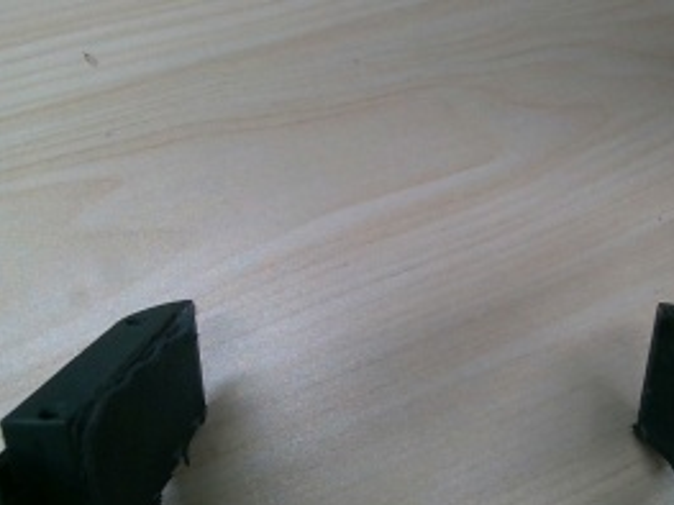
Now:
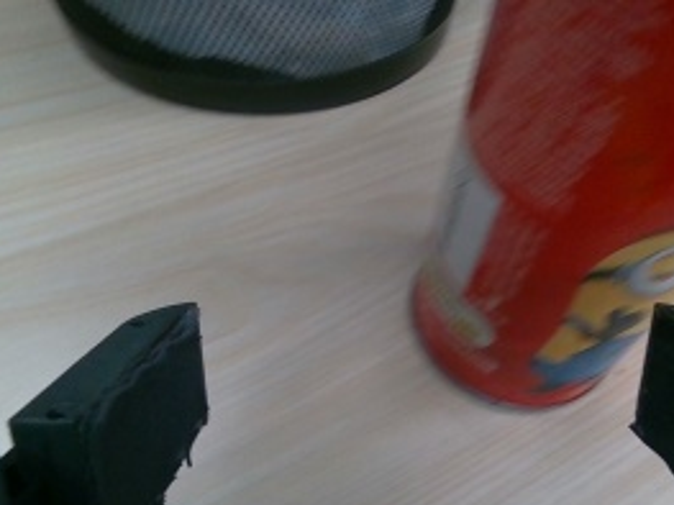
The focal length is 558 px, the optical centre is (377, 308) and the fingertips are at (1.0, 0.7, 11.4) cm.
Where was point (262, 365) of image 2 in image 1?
[529, 203]
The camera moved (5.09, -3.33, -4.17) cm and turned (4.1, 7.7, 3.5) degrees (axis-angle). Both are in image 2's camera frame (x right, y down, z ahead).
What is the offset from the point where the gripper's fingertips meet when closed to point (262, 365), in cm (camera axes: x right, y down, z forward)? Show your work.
Match in image 1: (529, 203)
Lens distortion: small
Corrected for the turn = (529, 203) rotated by (-4.1, -7.7, -3.5) degrees = (444, 240)
Disparity in x = 444 - 262 = 182 px
Pixels from centre = 444 - 377 = 67 px
Depth = (focal length · move right - pixels from centre · move ahead) / disparity = (558 · 5.09 - 67 · (-4.17)) / 182 = (2840.22 - (-279.39)) / 182 = 3119.61 / 182 = 17.1 cm
Right of the camera = (x - centre x) · depth / focal length = (262 - 377) · 17.1 / 558 = -3.5 cm
Down from the camera = (y - centre y) · depth / focal length = (365 - 308) · 17.1 / 558 = 1.7 cm
From the fingertips = (right, down, depth) - fingertips = (-3.5, 1.7, 17.1) - (1.0, 0.7, 11.4) = (-4.5, 1.0, 5.7) cm
Would the fingertips close on that exact spot? no
